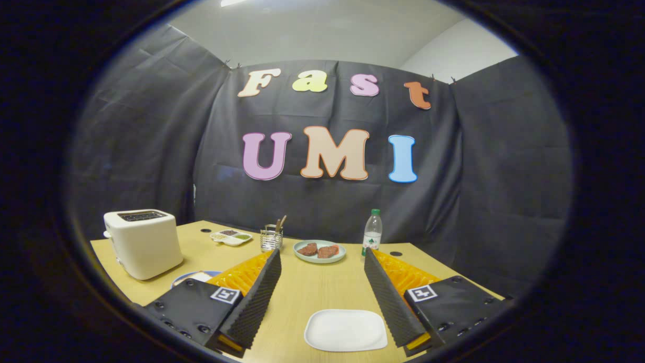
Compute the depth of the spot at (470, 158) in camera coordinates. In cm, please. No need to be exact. 79 cm
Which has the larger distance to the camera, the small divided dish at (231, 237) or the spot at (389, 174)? the spot at (389, 174)
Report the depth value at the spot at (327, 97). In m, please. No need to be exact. 0.98 m
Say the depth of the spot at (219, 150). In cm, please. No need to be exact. 97 cm
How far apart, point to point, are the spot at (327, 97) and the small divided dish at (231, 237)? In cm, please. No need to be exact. 105 cm
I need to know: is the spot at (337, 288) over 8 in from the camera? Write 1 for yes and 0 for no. 1
